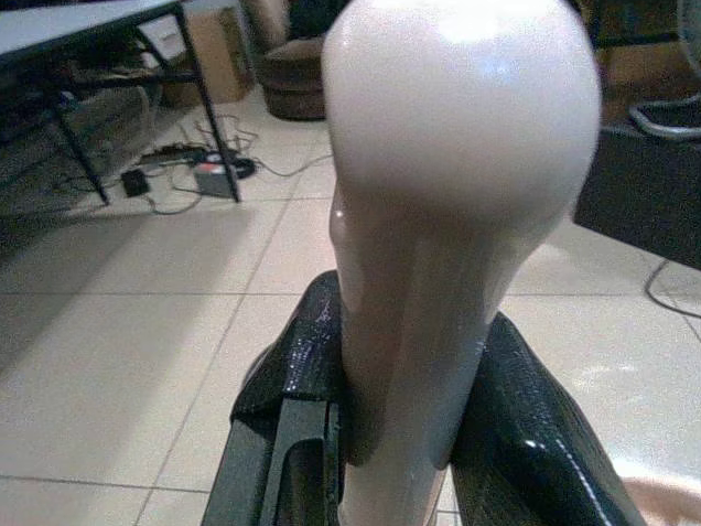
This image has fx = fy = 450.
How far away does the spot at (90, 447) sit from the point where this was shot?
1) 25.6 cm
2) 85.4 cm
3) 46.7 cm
2

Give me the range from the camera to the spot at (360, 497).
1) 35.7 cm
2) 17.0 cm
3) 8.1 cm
3

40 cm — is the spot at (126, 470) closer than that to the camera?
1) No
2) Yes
1

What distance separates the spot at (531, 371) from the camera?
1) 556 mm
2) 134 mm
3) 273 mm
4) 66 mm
4

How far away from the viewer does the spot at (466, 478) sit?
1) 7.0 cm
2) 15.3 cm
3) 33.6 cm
1

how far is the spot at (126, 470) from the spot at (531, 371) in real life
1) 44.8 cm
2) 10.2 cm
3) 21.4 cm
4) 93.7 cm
4

